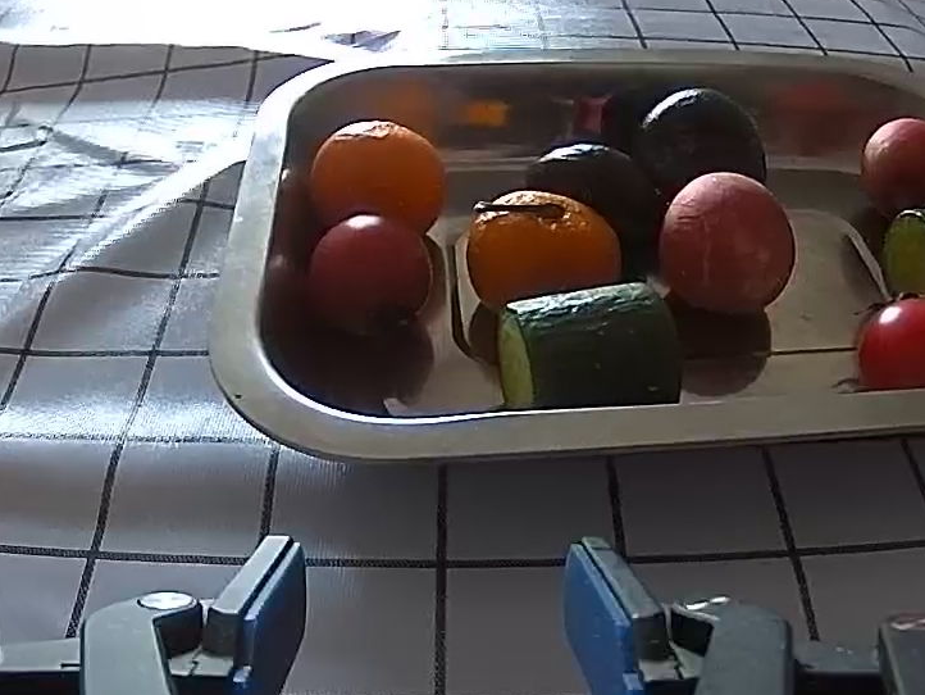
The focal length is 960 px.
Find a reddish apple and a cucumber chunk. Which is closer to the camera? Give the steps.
Reddish apple: pixel (727, 241), depth ~ 24.8 cm
Cucumber chunk: pixel (596, 348), depth ~ 21.1 cm
Compare the depths: 21.1 < 24.8
Closer: cucumber chunk
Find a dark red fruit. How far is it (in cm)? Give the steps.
Position in the image: (372, 271)
Edge pixels: (316, 249), (427, 304)
Apparent span = sqrt((427 - 316)**2 + (304 - 249)**2) = 124 px
Physical span ~ 3.3 cm
Depth = focal length * physical span / apparent span = 960 * 3.3 / 124 = 25.5 cm
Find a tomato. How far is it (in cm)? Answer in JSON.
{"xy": [919, 344], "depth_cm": 22.0}
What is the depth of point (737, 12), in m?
0.40
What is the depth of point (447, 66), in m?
0.32
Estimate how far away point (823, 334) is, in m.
0.27
